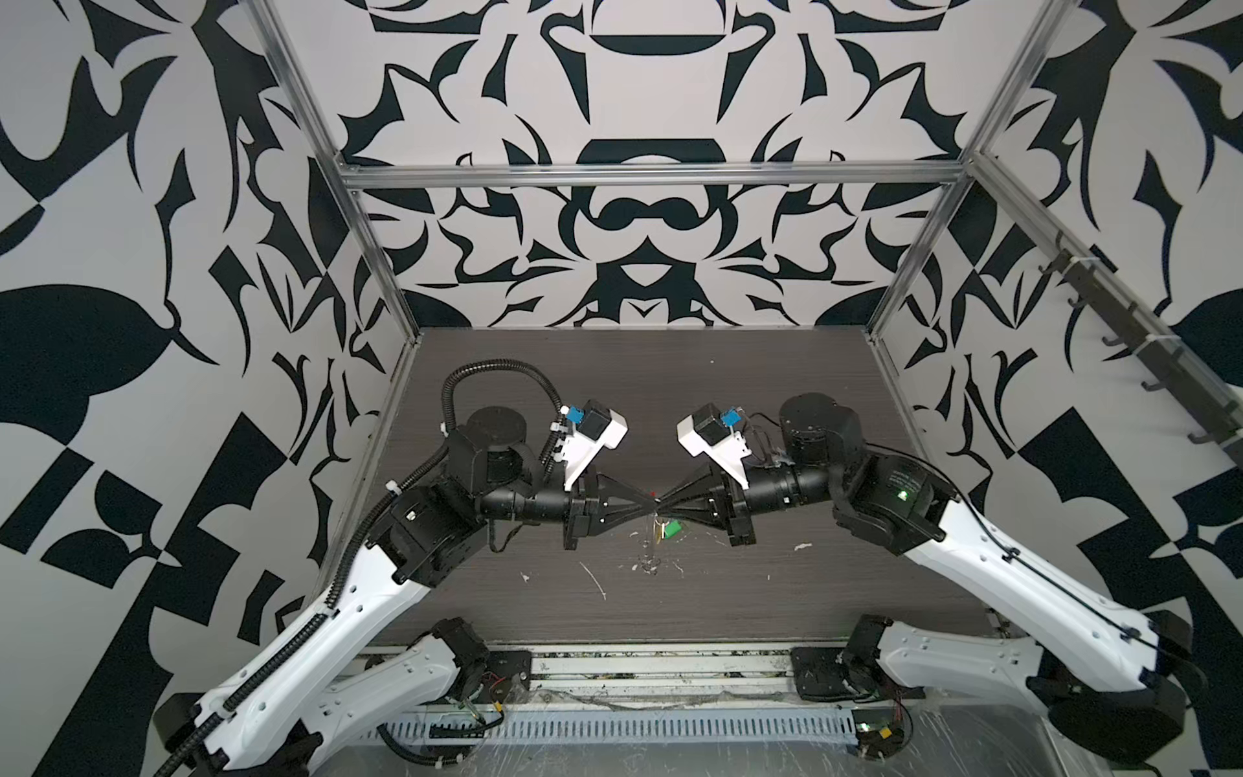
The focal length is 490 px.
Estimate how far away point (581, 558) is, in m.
0.874
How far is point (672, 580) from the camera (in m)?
0.858
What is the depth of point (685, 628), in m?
0.808
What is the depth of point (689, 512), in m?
0.555
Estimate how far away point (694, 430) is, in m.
0.493
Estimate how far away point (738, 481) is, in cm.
51.1
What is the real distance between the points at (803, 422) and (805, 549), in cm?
53.1
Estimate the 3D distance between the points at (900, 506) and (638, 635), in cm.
51.6
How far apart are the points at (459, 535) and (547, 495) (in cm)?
9.4
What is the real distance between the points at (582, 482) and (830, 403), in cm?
26.0
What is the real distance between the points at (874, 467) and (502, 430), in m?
0.371
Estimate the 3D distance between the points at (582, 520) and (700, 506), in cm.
14.9
